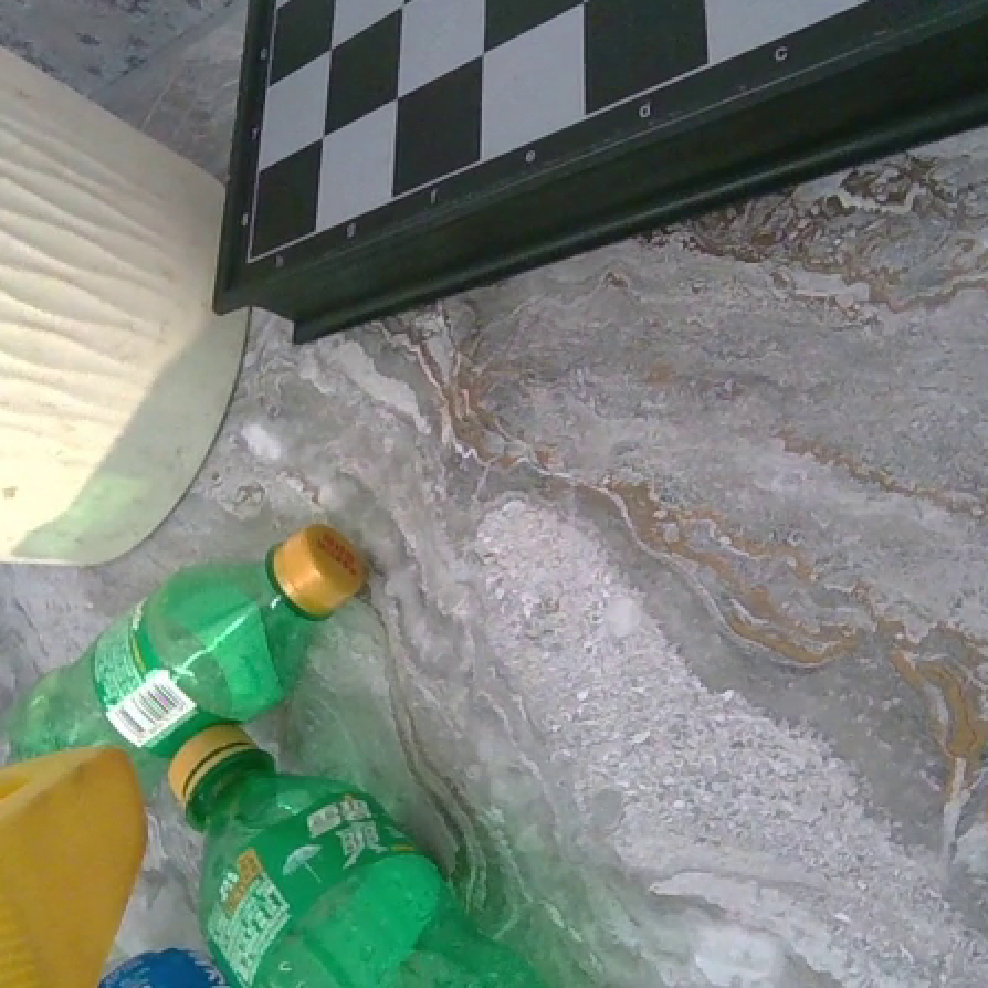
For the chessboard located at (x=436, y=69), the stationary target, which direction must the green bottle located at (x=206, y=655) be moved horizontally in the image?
right
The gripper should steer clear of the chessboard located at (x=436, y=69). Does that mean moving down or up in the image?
down
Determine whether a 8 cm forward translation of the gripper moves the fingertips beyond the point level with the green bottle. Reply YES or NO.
NO.
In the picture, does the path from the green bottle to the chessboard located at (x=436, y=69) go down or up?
up
